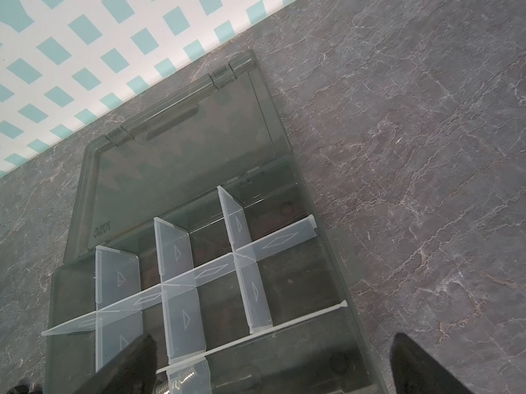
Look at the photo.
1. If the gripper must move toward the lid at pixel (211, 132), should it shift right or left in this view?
left
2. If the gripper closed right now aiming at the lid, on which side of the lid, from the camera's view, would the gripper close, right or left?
right
